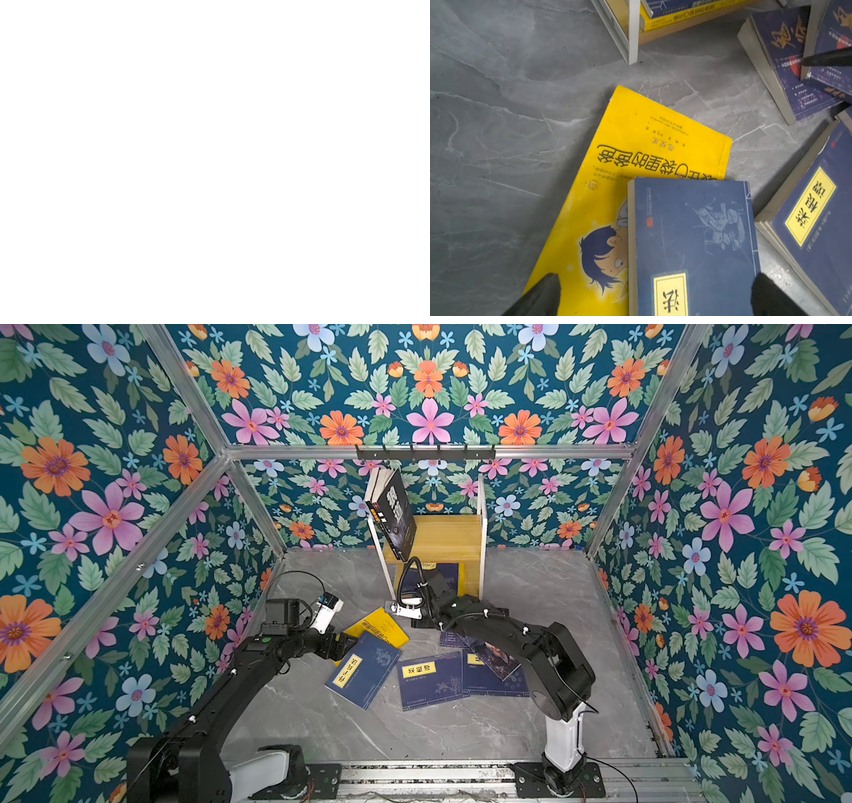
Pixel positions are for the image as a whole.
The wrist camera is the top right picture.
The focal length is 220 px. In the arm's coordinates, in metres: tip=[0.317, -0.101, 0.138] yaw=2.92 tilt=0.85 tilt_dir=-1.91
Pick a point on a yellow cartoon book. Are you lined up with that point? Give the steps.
Yellow cartoon book: at (628, 142)
Where the gripper would land if lowered vertically: (642, 273)
Error right in the picture ≈ -0.015 m
Error up in the picture ≈ 0.113 m
Picture right, in the arm's axes = (cos(yaw), sin(yaw)) = (cos(2.92), sin(2.92)) = (-0.976, 0.220)
Picture up, in the arm's axes = (-sin(yaw), cos(yaw)) = (-0.220, -0.976)
Move = error right × picture right + error up × picture up = -0.015 × (-0.976, 0.220) + 0.113 × (-0.220, -0.976) = (-0.010, -0.114) m
Goal = tip + move = (0.317, -0.101) + (-0.010, -0.114) = (0.307, -0.215) m
Length of the move = √((-0.010)² + (-0.114)²) = 0.114 m
Lined up (within 0.02 m)? 0.114 ≥ 0.02, so no
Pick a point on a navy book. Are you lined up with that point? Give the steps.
Navy book: at (694, 251)
Where the gripper would land if lowered vertically: (642, 273)
Error right in the picture ≈ 0.047 m
Error up in the picture ≈ 0.015 m
Picture right, in the arm's axes = (cos(yaw), sin(yaw)) = (cos(2.92), sin(2.92)) = (-0.976, 0.220)
Picture up, in the arm's axes = (-sin(yaw), cos(yaw)) = (-0.220, -0.976)
Move = error right × picture right + error up × picture up = 0.047 × (-0.976, 0.220) + 0.015 × (-0.220, -0.976) = (-0.049, -0.004) m
Goal = tip + move = (0.317, -0.101) + (-0.049, -0.004) = (0.268, -0.105) m
Length of the move = √((-0.049)² + (-0.004)²) = 0.049 m
Lined up (within 0.02 m)? 0.049 ≥ 0.02, so no
